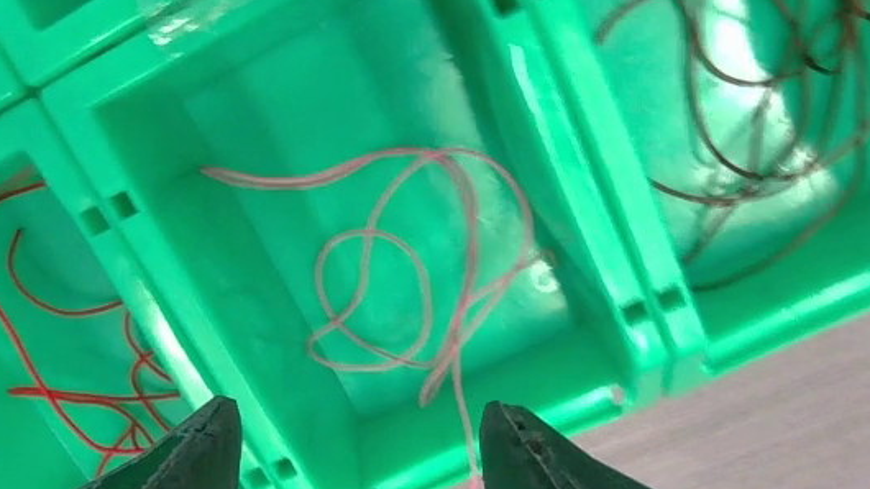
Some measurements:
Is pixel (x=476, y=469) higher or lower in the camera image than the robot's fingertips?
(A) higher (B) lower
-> (B)
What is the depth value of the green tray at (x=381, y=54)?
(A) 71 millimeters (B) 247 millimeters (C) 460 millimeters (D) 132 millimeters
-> (B)
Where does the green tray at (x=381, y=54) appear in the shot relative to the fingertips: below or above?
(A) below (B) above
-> (B)
